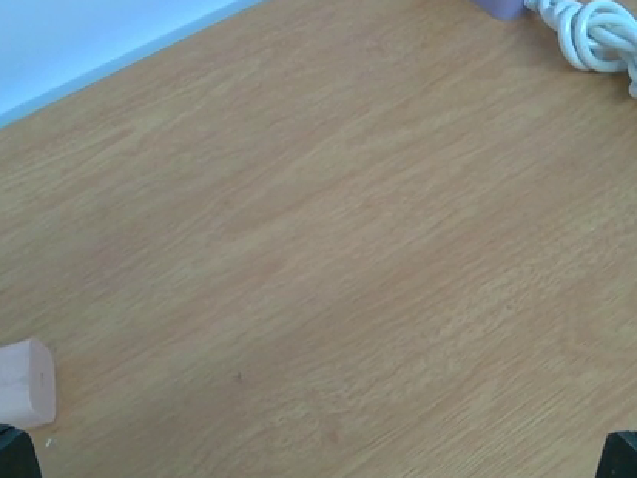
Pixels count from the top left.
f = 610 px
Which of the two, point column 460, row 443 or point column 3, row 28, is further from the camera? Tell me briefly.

That's point column 3, row 28.

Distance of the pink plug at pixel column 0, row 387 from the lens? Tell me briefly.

Around 28.8 centimetres.

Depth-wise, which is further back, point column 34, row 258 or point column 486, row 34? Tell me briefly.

Point column 486, row 34 is the farther one.

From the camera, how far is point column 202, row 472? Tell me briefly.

Approximately 28.3 centimetres.

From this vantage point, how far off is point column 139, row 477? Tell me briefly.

Estimated at 28.4 centimetres.

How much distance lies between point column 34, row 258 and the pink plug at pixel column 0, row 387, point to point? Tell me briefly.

10.1 centimetres or so.

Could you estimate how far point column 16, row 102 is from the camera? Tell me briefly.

Estimated at 47.3 centimetres.

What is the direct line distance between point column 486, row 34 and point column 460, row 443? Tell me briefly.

29.5 centimetres

